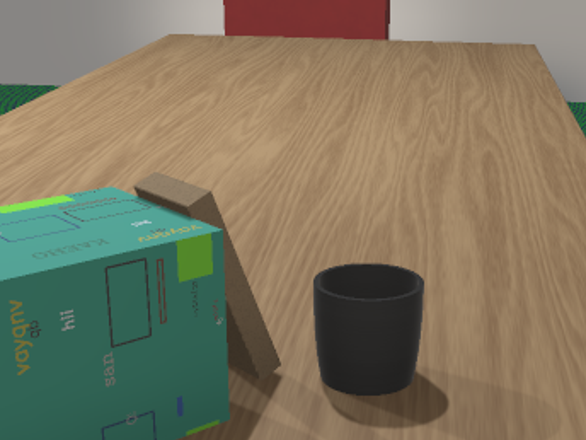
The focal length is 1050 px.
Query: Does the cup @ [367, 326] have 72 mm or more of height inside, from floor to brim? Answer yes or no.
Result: no
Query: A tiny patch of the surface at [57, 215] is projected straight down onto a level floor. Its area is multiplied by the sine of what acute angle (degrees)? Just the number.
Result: 90
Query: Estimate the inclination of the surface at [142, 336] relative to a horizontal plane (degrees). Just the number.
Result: 90
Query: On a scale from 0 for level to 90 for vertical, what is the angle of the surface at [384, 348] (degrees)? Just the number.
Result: 87
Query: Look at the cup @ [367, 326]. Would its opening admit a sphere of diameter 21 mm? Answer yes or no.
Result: yes
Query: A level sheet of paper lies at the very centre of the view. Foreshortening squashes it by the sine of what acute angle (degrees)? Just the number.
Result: 17
